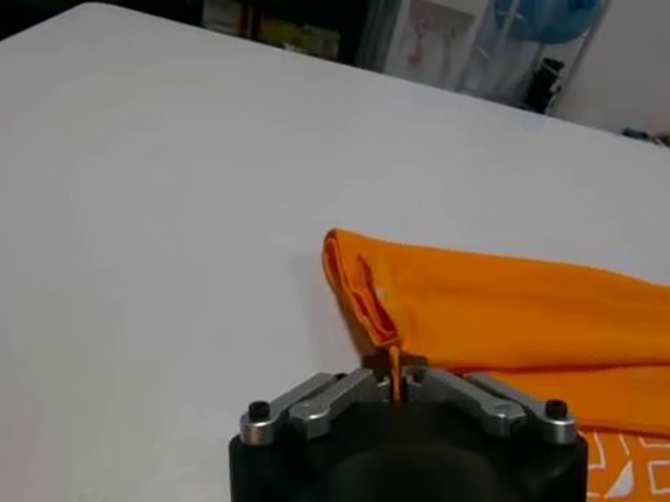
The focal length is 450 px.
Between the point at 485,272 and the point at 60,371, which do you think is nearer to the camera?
the point at 60,371

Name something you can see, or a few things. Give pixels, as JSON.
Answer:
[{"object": "orange fabric", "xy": [395, 366]}]

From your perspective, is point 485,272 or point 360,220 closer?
point 485,272

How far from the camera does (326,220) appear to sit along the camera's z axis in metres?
0.30

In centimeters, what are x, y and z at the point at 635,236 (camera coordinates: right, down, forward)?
(26.5, -1.3, 37.3)

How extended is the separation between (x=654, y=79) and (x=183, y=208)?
256.7 cm

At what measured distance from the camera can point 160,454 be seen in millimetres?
166

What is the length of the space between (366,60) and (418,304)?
166.5 centimetres

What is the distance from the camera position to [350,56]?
1828 millimetres

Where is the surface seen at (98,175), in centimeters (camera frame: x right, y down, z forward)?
(-14.2, -4.6, 28.3)

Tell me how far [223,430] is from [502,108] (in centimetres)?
52.4

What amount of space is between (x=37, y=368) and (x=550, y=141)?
0.52m

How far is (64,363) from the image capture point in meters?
0.18

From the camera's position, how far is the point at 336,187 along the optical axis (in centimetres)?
33.1

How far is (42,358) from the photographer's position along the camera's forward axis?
186mm

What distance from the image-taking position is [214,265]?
0.802 feet

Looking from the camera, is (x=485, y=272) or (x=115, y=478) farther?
(x=485, y=272)

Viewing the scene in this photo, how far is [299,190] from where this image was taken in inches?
12.48
